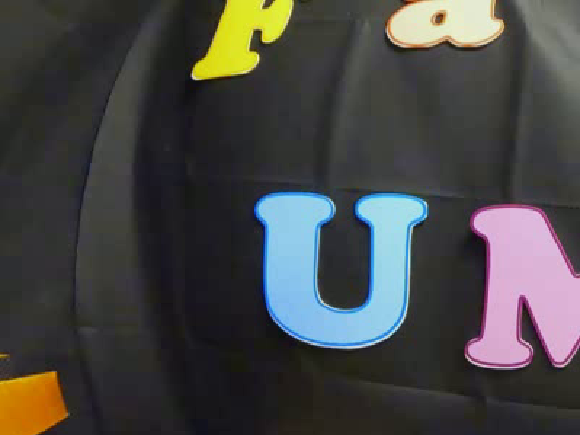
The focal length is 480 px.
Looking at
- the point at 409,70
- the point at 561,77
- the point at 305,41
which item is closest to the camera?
the point at 561,77

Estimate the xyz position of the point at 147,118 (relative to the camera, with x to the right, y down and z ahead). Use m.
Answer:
(-0.352, -0.249, 1.026)

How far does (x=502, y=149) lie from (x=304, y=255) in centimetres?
39.8

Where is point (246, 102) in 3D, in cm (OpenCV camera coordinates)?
(-10.6, -25.8, 93.5)

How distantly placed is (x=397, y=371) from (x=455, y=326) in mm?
138

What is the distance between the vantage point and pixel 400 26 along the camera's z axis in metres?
0.82

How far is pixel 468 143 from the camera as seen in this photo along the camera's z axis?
0.72 metres

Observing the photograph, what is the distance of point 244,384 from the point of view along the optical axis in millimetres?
886

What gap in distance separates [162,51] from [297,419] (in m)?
0.96

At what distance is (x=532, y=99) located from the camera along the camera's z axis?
0.68 meters

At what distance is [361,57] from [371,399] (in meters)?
0.71

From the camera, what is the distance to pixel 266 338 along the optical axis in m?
0.86

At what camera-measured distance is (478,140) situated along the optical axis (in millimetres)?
714

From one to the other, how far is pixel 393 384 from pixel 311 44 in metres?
0.74

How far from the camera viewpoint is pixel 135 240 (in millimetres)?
990

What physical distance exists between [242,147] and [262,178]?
0.296 ft

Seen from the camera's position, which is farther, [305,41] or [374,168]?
[305,41]

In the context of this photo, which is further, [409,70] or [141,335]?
[141,335]

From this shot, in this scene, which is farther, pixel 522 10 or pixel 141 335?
pixel 141 335

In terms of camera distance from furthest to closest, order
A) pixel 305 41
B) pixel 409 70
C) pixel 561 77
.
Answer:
pixel 305 41, pixel 409 70, pixel 561 77

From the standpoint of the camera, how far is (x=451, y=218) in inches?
28.26

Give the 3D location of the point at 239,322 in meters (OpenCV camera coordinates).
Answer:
(-0.110, 0.220, 0.890)

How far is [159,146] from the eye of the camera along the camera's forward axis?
1019 millimetres
